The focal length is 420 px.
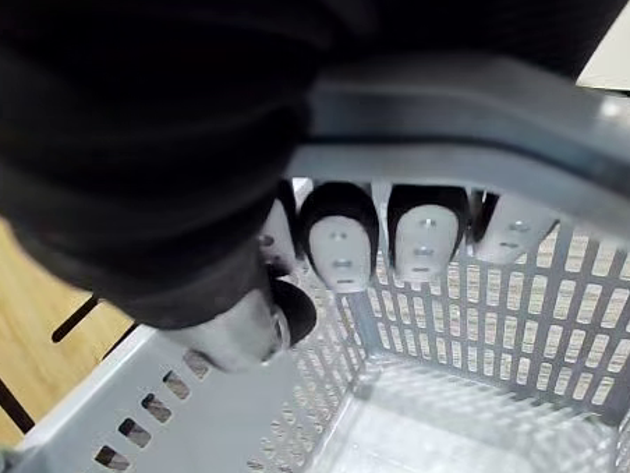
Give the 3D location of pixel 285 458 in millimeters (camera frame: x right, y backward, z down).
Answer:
(-22, -289, 160)

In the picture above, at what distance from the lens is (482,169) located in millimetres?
60

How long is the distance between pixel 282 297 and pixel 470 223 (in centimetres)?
4.9

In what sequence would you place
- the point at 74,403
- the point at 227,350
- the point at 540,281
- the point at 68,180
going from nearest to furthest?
1. the point at 68,180
2. the point at 227,350
3. the point at 74,403
4. the point at 540,281

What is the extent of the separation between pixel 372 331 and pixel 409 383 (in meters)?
0.06

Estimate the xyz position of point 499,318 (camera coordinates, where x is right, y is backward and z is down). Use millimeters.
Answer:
(132, -286, 58)

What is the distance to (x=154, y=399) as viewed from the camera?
0.633 feet

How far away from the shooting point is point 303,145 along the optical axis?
6.8cm

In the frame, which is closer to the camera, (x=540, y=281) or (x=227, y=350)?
(x=227, y=350)

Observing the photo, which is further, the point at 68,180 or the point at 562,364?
the point at 562,364

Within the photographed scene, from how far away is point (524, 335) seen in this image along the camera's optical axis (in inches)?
11.15

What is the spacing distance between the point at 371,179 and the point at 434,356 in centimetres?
32.0

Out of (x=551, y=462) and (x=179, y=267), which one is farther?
(x=551, y=462)

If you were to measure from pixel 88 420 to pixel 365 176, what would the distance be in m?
0.16

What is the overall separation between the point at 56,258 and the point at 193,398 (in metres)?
0.17

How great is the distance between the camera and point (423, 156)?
0.06 metres

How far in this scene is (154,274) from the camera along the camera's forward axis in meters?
0.07

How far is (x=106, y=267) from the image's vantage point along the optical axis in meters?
0.06

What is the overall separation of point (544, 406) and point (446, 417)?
0.257 ft

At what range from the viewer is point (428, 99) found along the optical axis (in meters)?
0.06

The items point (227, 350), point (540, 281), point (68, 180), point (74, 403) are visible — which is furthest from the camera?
point (540, 281)

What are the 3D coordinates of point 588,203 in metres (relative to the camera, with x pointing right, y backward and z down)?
(0.037, -0.055, -0.005)

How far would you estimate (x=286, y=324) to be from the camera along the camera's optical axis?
0.351ft
